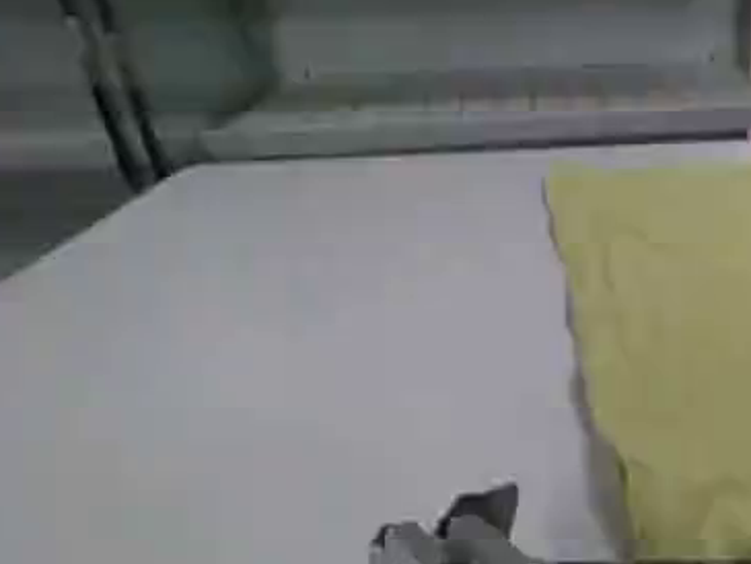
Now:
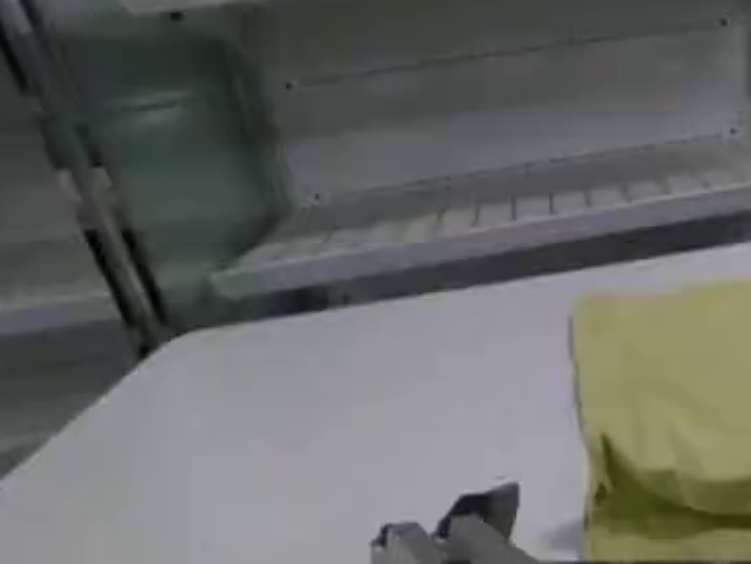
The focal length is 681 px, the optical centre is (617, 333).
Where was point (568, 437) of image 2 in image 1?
[530, 256]
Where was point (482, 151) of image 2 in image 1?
[470, 48]
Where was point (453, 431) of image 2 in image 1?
[438, 246]
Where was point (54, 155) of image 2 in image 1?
[64, 0]
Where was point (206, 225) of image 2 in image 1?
[199, 86]
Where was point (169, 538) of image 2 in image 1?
[211, 294]
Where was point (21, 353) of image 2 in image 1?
out of view
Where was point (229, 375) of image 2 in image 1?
[242, 199]
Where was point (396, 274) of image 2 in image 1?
hidden
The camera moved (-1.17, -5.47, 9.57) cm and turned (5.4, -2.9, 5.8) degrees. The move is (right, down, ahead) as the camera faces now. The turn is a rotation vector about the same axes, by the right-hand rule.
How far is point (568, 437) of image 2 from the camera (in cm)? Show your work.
Same point in image 1: (530, 256)
Lens distortion: small
Corrected for the turn = (530, 256) rotated by (-5.4, 2.9, -5.8) degrees = (561, 328)
Shift in y = 328 - 437 = -109 px
Pixels from centre = 328 - 333 = -5 px
Depth = (focal length × move down - pixels from centre × move ahead) / shift = (681 × (-5.47) - (-5) × 9.57) / (-109) = (-3725.07 - (-47.85)) / (-109) = -3677.22 / (-109) = 33.7 cm
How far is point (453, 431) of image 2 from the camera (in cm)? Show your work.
Same point in image 1: (438, 246)
Lens distortion: small
Corrected for the turn = (438, 246) rotated by (-5.4, 2.9, -5.8) degrees = (471, 328)
Shift in y = 328 - 431 = -103 px
Pixels from centre = 328 - 333 = -5 px
Depth = (focal length × move down - pixels from centre × move ahead) / shift = (681 × (-5.47) - (-5) × 9.57) / (-103) = (-3725.07 - (-47.85)) / (-103) = -3677.22 / (-103) = 35.7 cm
